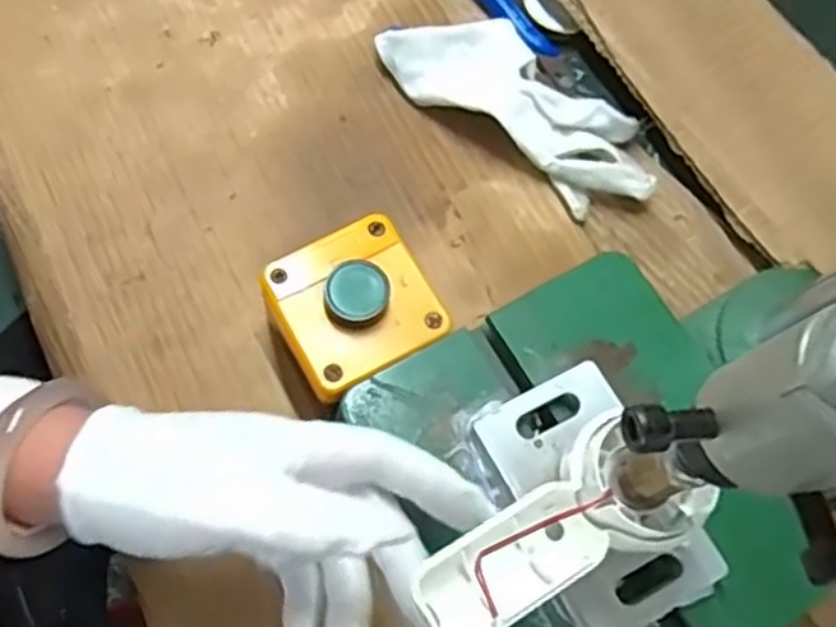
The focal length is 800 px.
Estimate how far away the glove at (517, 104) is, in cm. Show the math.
Edges: (411, 27), (649, 198)
True size ≈ 16.2 cm
Size in the image = √((649 − 411)² + (198 − 27)²) = 293 px
Distance = focal length × true size / size in the image = 800 × 16.2 / 293 = 44.2 cm
